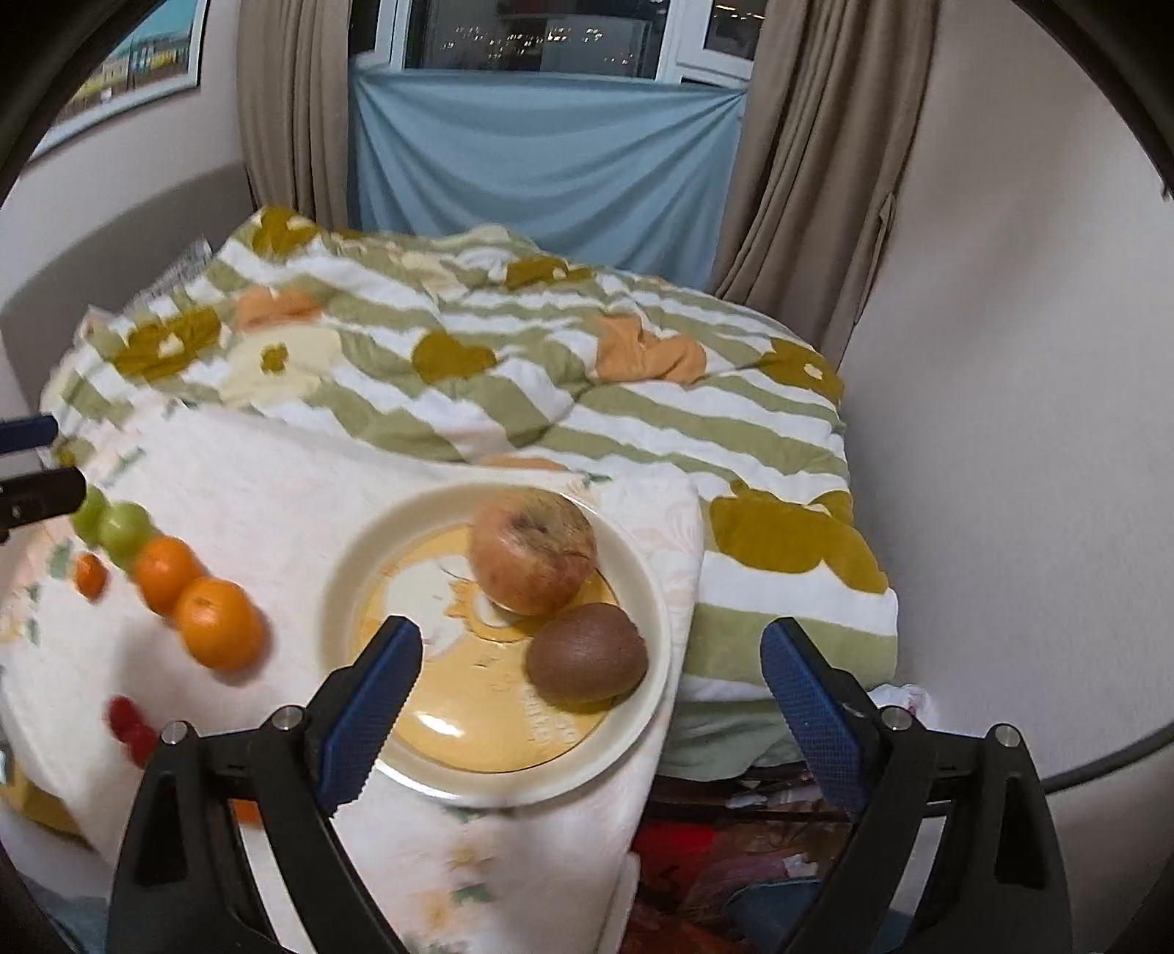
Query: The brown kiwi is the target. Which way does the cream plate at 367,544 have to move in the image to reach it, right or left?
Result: right
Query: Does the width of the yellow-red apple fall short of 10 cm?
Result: yes
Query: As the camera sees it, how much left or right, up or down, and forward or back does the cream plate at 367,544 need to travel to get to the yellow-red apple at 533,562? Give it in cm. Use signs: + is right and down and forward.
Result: [10.8, 0.4, -3.5]
